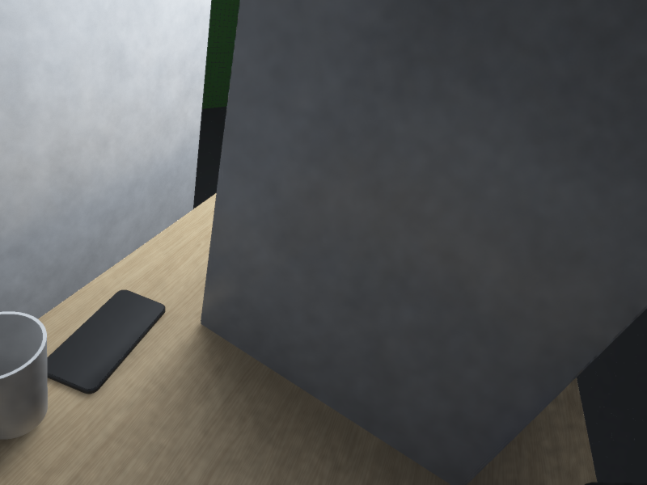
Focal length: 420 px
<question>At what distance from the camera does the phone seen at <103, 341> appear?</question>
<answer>517 millimetres</answer>
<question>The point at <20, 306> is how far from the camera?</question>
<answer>673 millimetres</answer>
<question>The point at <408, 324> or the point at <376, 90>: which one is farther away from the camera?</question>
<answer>the point at <408, 324></answer>
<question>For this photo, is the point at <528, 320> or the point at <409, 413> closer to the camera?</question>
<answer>the point at <528, 320></answer>
